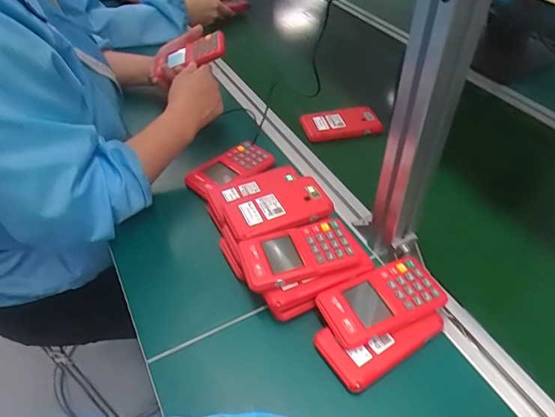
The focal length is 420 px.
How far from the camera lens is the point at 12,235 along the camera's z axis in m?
0.521

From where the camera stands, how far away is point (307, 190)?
0.539m

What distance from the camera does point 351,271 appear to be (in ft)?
1.547

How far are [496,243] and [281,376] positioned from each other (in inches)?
24.57

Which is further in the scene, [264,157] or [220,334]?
[264,157]

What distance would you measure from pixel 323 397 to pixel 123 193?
1.087 ft

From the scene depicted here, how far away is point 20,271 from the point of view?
0.597m

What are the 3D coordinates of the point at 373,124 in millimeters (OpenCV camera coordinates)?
(168, -146, 738)

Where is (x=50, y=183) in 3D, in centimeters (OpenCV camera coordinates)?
(-24.1, -2.7, 44.9)

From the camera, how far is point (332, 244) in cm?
48.1

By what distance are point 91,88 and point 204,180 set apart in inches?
7.26

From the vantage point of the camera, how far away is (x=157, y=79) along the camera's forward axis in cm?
70.0

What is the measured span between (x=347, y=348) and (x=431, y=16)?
30.6cm

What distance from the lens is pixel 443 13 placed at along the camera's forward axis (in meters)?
0.315

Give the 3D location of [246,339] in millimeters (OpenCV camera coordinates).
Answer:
(-35, 145, 468)

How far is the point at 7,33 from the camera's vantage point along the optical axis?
15.56 inches

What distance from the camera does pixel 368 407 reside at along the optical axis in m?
0.453

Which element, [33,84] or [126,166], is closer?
[33,84]

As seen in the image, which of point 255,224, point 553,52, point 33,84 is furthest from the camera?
point 553,52

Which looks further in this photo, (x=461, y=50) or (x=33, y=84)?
(x=33, y=84)

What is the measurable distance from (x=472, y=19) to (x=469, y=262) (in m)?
0.693

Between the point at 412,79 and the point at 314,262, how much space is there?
0.212 m

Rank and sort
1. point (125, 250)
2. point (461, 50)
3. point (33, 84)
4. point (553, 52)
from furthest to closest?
point (553, 52) > point (125, 250) > point (33, 84) > point (461, 50)
